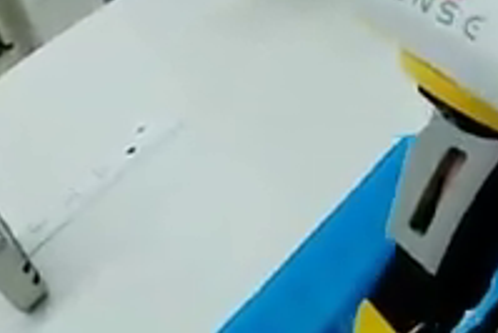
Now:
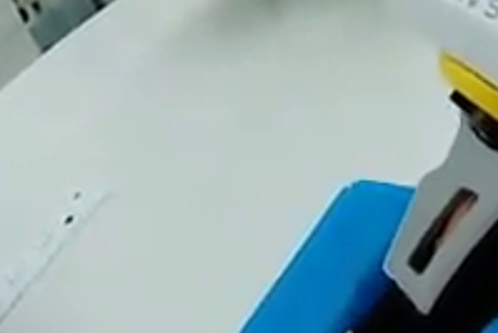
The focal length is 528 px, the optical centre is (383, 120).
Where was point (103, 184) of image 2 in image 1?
[167, 121]
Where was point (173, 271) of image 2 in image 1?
[229, 204]
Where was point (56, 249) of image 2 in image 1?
[114, 175]
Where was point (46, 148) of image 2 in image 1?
[111, 86]
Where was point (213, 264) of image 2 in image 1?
[268, 200]
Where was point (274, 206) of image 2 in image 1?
[330, 155]
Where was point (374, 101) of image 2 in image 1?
hidden
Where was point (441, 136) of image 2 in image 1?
hidden
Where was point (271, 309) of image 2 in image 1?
[323, 235]
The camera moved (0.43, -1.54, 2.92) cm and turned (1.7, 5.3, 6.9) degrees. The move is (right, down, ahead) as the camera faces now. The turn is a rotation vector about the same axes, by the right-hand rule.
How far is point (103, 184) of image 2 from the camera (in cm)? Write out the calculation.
In image 1: (167, 121)
Lens distortion: too large to triangulate
Estimated depth ≈ 43.6 cm
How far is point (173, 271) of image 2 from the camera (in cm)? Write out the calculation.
In image 1: (229, 204)
Lens distortion: too large to triangulate
Estimated depth ≈ 32.7 cm
